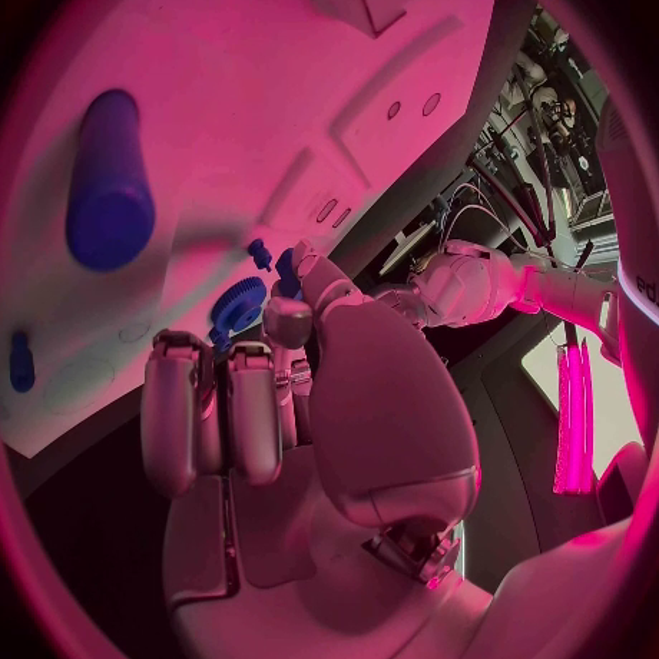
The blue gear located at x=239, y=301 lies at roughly 16.3 centimeters from the camera.
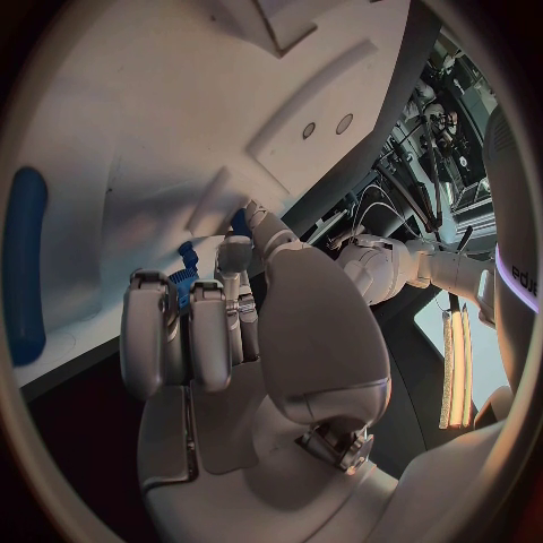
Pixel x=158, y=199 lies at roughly 6.8 centimeters from the camera.
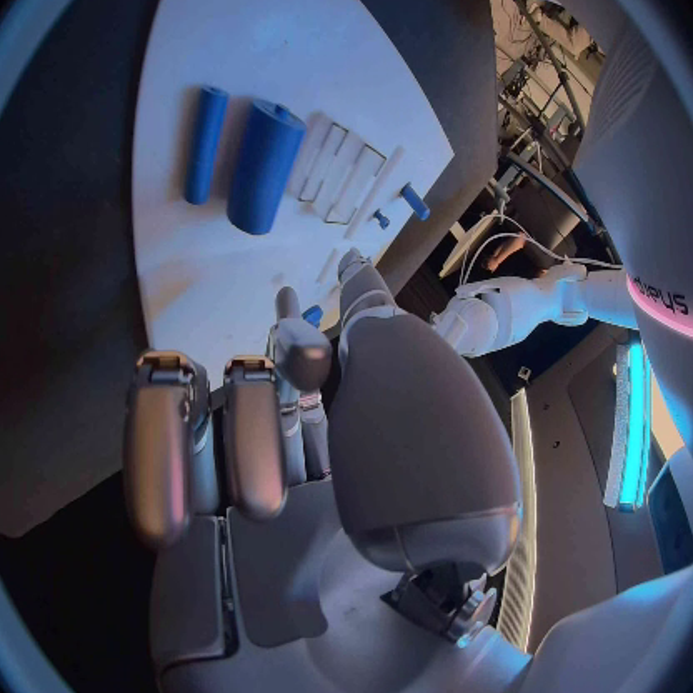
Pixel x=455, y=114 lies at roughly 20.7 centimeters from the camera.
